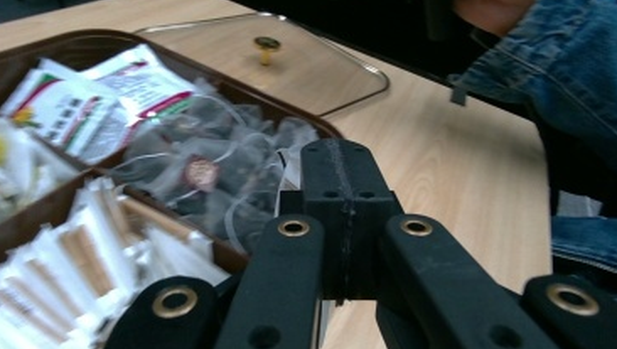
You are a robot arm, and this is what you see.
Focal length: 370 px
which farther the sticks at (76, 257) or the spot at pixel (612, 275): The spot at pixel (612, 275).
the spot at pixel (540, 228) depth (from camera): 13.0 inches.
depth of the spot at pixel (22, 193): 7.7 inches.
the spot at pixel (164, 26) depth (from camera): 18.8 inches.
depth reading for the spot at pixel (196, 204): 8.1 inches.
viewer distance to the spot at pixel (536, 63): 12.5 inches.
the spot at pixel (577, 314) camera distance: 2.1 inches.
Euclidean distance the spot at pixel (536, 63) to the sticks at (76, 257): 14.5 inches.
